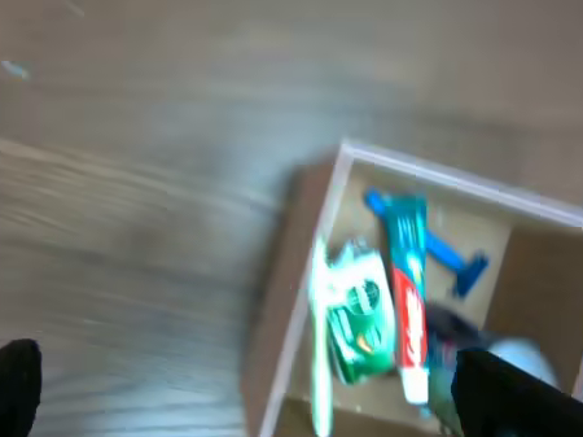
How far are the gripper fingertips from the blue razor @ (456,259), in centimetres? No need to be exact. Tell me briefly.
The gap is 29 cm.

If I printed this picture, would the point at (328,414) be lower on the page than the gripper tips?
Yes.

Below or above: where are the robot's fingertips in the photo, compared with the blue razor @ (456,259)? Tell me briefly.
In the photo, the robot's fingertips are below the blue razor @ (456,259).

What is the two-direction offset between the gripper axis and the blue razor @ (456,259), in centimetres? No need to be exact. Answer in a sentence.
It's 16 cm right and 11 cm down in the gripper's frame.

